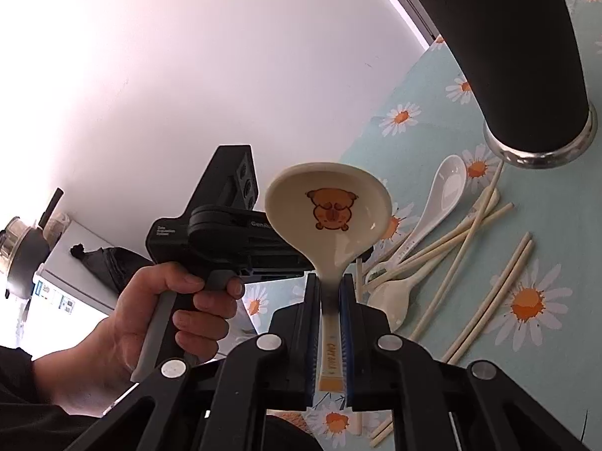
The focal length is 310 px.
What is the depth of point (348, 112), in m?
1.587
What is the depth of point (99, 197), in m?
1.116
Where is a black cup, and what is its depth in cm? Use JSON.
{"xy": [504, 44], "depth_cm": 14.3}
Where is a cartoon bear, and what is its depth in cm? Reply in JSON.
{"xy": [325, 213], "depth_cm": 10.3}
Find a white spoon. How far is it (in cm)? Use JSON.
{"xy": [439, 198], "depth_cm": 26.2}
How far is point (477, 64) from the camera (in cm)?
17.3
